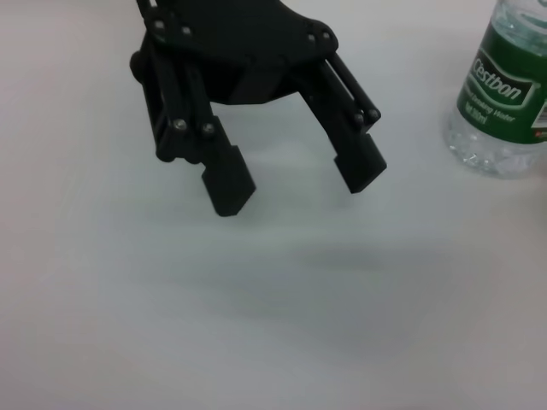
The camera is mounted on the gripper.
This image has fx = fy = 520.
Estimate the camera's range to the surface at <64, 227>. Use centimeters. The depth is 26.1 centimetres.
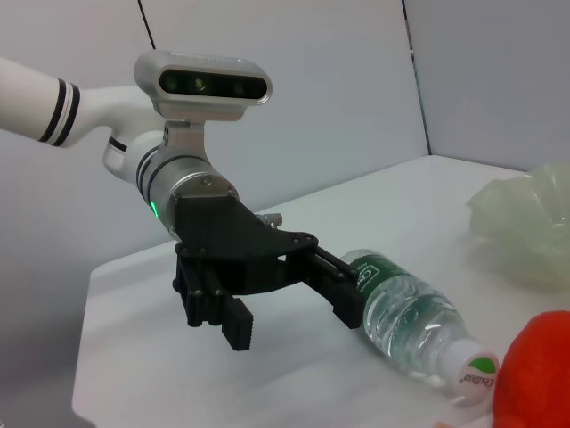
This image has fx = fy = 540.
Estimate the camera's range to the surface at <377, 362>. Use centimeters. The depth is 41.4 centimetres.
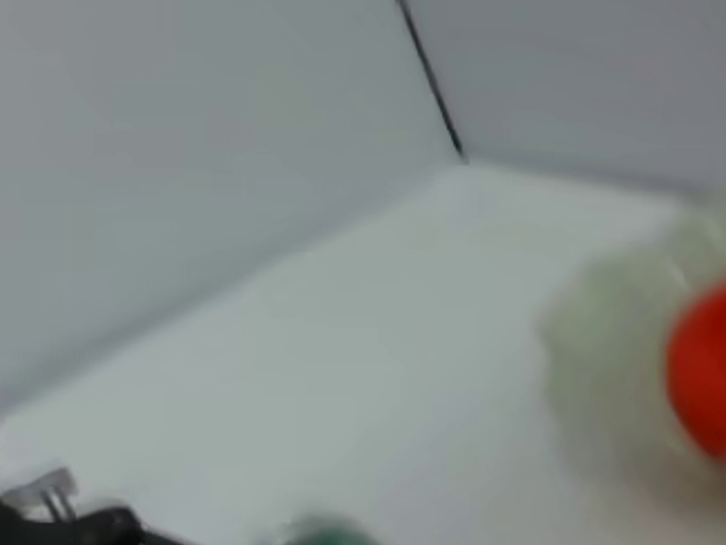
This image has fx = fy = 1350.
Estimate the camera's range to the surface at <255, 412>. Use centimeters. The depth is 77.8 centimetres.
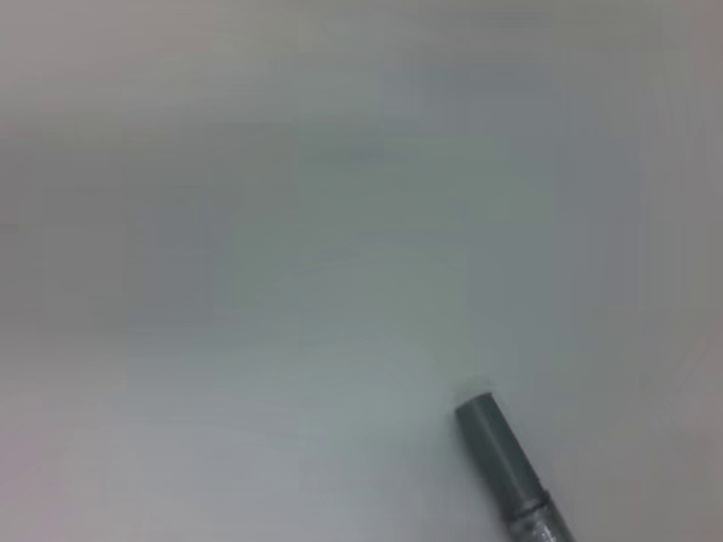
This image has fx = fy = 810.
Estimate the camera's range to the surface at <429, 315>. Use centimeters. The depth is 23.7 centimetres.
